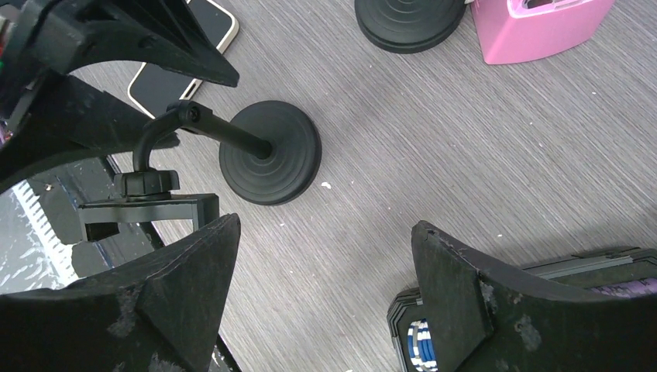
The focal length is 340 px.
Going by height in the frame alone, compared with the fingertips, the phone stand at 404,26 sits higher.
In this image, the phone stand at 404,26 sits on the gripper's right.
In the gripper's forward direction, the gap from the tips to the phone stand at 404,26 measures 0.25 m.
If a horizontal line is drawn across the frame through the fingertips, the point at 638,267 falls below it.
